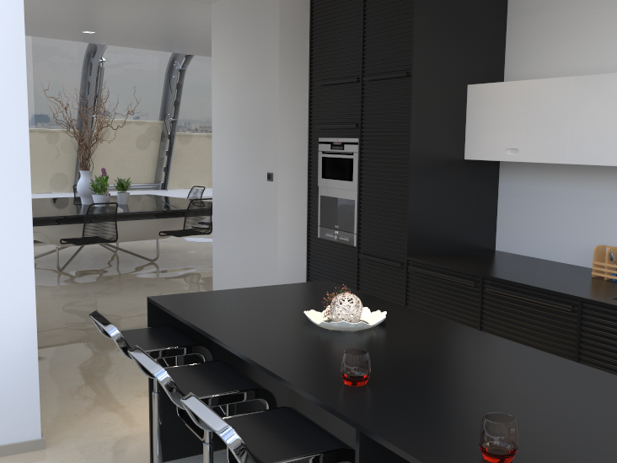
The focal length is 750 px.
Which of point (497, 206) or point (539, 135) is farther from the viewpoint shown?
point (497, 206)

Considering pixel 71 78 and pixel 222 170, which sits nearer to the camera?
pixel 222 170

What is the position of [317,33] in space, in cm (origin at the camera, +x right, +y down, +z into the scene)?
(7, -158, 603)

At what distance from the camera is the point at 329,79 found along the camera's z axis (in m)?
5.91

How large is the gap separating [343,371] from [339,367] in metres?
0.20

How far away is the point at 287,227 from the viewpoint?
20.4 ft

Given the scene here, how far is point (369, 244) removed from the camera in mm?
5493

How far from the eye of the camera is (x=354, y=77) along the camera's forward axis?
18.3 ft

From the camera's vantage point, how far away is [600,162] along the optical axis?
420 centimetres

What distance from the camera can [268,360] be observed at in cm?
262

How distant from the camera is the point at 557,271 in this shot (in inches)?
178

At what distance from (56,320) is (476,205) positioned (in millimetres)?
3848

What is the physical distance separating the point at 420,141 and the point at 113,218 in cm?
490

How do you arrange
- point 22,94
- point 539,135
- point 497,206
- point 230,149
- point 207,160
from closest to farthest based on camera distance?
point 22,94 → point 539,135 → point 497,206 → point 230,149 → point 207,160

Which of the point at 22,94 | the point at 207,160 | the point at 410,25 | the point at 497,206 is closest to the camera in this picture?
the point at 22,94

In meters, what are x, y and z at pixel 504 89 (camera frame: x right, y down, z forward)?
(1.28, -0.93, 4.86)

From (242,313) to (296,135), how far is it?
10.0ft

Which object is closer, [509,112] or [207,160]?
[509,112]

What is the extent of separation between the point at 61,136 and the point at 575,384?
10904 mm

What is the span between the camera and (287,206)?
20.3 ft

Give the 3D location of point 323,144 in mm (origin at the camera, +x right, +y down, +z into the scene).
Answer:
(120, -693, 6002)

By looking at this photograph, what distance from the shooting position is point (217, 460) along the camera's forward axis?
3.82 metres

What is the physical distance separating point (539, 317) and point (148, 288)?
5203 millimetres
